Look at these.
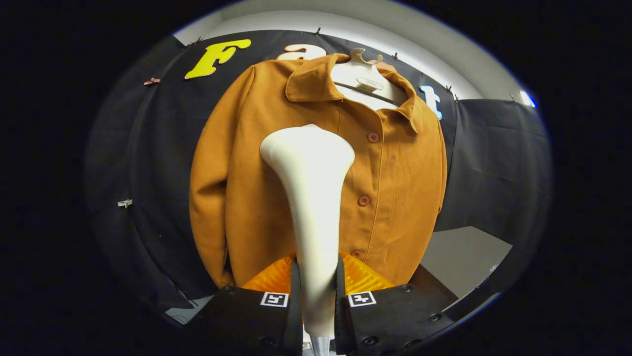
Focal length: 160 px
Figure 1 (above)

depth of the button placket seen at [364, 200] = 21.0 cm
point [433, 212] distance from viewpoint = 24.1 cm
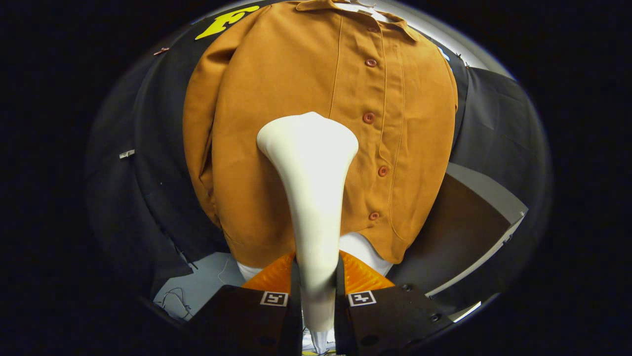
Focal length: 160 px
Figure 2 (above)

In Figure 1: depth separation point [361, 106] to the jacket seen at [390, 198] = 4.9 cm
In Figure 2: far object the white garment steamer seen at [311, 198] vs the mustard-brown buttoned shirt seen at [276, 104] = the mustard-brown buttoned shirt
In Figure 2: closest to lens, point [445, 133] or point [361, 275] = point [361, 275]
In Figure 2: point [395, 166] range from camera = 20.5 cm
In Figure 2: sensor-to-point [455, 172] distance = 24.4 cm
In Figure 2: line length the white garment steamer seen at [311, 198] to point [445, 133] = 24.3 cm
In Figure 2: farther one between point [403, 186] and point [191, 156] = point [403, 186]
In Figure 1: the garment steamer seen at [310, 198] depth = 11.5 cm
